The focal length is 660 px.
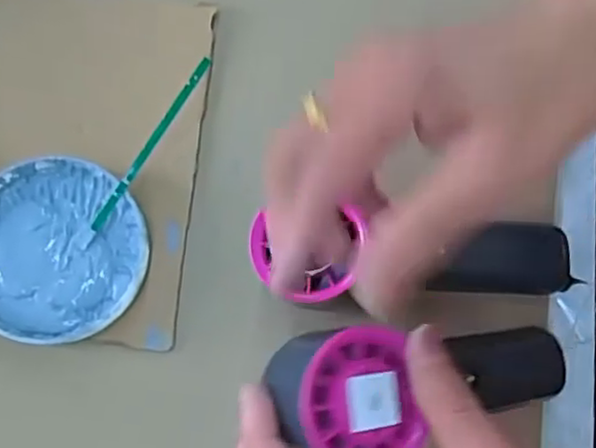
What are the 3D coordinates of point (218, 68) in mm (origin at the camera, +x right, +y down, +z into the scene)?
(-47, -91, 394)

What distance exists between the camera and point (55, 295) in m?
0.35

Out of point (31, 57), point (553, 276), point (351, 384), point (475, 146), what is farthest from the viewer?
point (31, 57)

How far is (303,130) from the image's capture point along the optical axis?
0.25m

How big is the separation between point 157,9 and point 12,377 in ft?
0.74

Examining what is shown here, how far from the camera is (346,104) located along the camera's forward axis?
9.47 inches

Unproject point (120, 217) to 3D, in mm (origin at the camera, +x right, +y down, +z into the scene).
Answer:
(-99, -4, 370)

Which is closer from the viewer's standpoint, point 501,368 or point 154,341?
point 501,368

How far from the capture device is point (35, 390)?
0.36m

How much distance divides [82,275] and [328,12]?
21.3cm

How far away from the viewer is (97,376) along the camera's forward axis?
0.36 m

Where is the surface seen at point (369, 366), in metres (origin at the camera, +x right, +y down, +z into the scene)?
(0.027, 0.055, 0.253)

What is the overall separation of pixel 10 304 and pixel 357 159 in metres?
0.22

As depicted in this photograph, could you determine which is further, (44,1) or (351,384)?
(44,1)

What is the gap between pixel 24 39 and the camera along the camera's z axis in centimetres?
40.6

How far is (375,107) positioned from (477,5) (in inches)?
8.33

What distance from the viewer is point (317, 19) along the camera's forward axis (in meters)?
0.41

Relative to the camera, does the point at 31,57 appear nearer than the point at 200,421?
No

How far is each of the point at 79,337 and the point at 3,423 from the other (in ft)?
0.21

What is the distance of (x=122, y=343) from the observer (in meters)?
0.36

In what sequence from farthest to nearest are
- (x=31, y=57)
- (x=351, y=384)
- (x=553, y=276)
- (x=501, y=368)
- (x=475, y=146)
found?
(x=31, y=57) → (x=553, y=276) → (x=501, y=368) → (x=351, y=384) → (x=475, y=146)

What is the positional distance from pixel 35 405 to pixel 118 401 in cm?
4.4

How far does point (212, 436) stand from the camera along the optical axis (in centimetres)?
36.3
